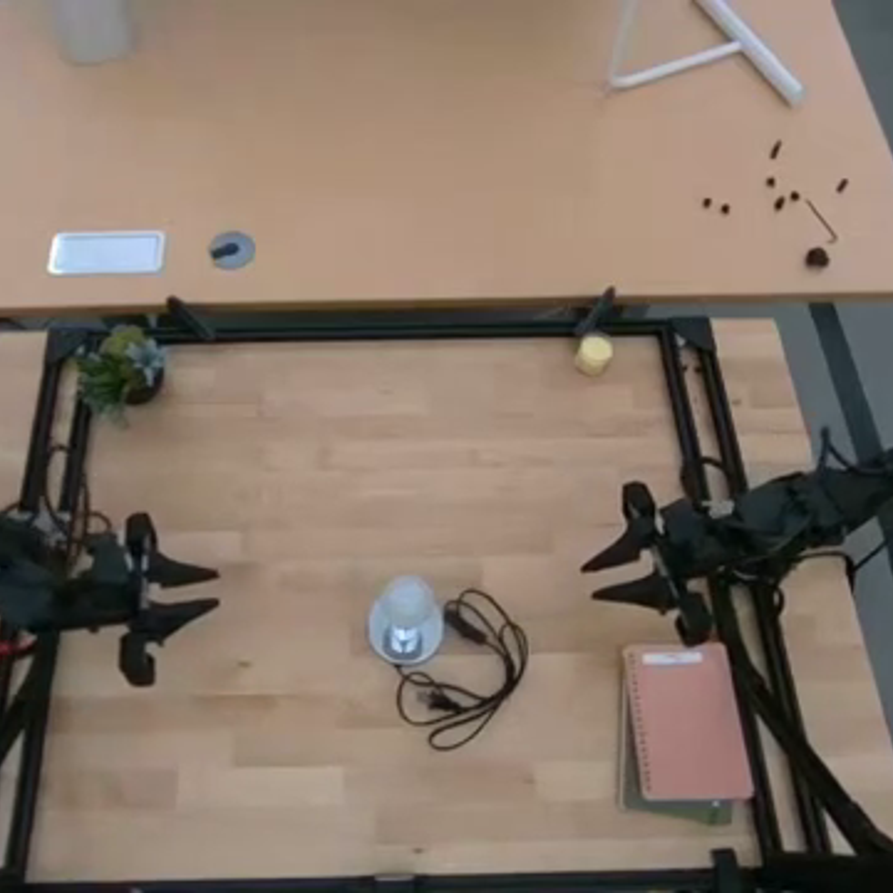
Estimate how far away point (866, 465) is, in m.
0.865
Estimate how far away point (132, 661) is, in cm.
78.8
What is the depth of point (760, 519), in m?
0.767
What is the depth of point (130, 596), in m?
0.859
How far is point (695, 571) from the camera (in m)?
0.844
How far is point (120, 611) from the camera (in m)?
0.824
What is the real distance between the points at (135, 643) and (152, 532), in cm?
15.8
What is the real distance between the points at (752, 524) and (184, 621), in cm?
59.3
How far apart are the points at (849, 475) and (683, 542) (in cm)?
22.3
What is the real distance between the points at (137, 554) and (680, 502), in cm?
59.1
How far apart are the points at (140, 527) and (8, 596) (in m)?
0.163
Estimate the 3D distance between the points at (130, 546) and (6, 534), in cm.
12.8
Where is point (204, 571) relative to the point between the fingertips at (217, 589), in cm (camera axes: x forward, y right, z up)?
0.4, -1.4, 1.9
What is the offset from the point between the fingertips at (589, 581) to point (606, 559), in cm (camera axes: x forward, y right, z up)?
0.8, 2.2, 2.4
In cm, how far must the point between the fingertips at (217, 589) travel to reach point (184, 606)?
4.2
